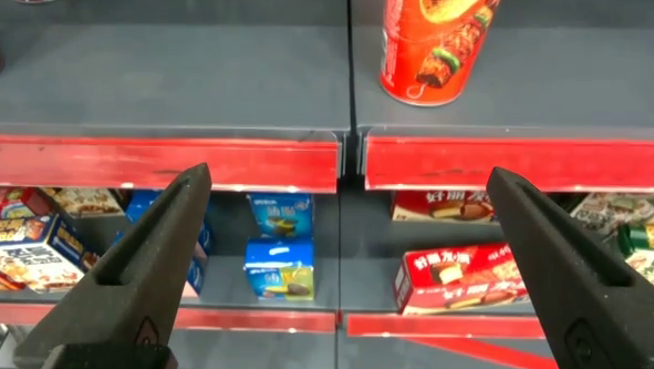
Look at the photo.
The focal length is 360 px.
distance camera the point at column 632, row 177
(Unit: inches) 10
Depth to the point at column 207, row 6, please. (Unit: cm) 36
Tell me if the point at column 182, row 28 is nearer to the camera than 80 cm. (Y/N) Y
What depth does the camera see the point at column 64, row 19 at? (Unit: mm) 355
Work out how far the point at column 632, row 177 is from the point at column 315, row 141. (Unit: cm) 23
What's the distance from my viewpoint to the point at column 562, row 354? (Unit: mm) 85
